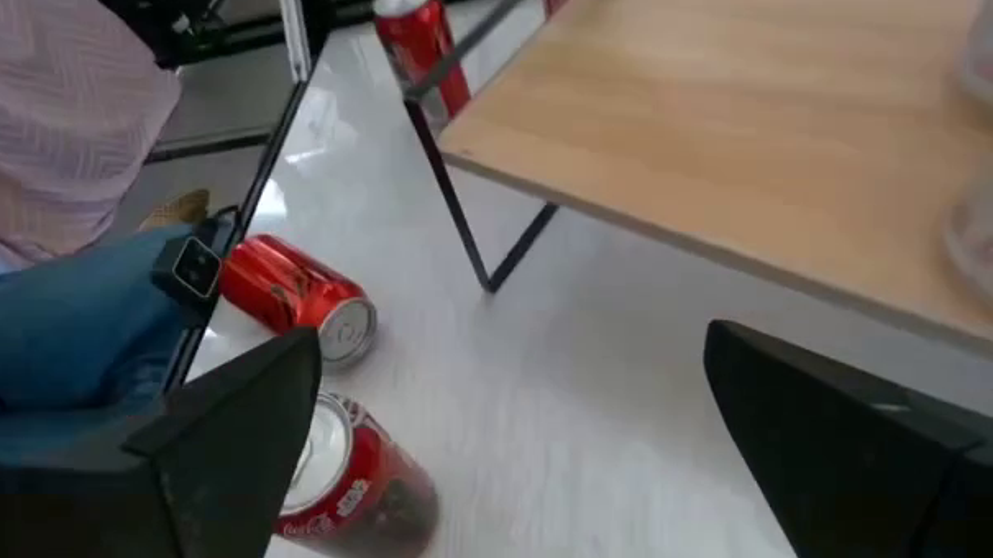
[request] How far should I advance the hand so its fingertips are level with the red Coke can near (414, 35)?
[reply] 0.410 m
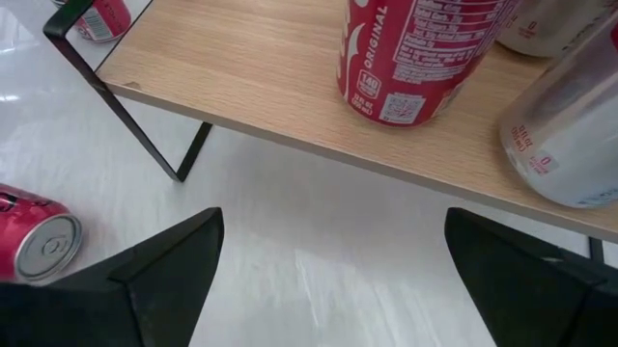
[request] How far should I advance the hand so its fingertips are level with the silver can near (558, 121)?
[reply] 0.031 m
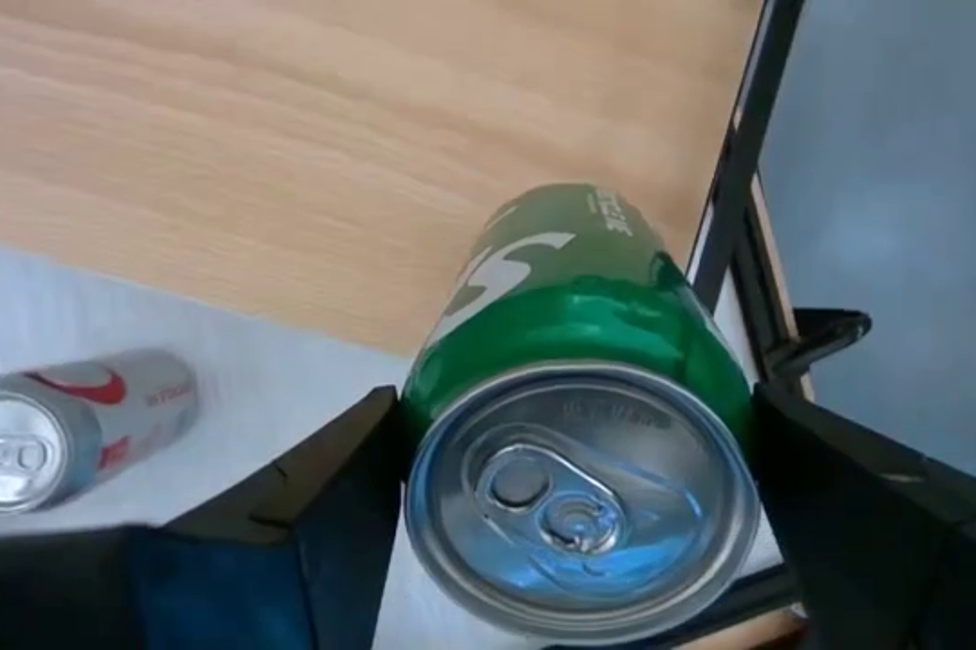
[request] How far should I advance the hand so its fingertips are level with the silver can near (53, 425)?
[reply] 0.126 m
